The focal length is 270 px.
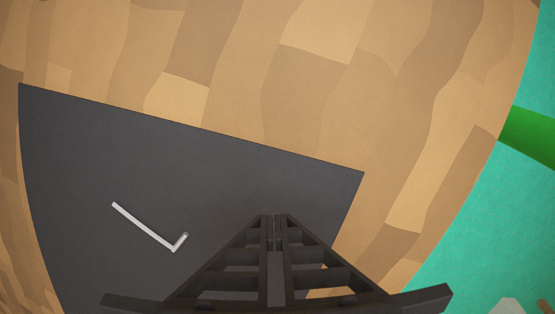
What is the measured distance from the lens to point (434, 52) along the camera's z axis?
137 mm

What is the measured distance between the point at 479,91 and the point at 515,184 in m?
1.279

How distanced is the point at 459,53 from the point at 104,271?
1.096 feet

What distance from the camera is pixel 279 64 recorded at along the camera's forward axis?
0.470 feet

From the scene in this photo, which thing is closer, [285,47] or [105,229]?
[285,47]

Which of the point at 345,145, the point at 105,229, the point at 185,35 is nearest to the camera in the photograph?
the point at 185,35

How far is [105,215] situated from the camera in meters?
0.180

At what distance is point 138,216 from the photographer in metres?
0.178

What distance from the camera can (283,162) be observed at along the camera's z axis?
16.1 centimetres

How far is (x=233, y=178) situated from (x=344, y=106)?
7.9 cm

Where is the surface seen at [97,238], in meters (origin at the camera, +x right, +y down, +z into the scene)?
(-0.154, 0.070, 0.189)

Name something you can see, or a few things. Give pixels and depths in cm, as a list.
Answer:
- hex key (150,231): 17.9 cm

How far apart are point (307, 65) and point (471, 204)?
120.2cm

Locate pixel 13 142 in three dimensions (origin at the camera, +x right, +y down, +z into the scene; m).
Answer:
(-0.239, -0.013, 0.162)

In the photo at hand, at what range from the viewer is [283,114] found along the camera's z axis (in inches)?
6.02

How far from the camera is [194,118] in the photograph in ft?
0.507

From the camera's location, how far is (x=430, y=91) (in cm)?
14.5

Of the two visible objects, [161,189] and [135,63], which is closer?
[135,63]
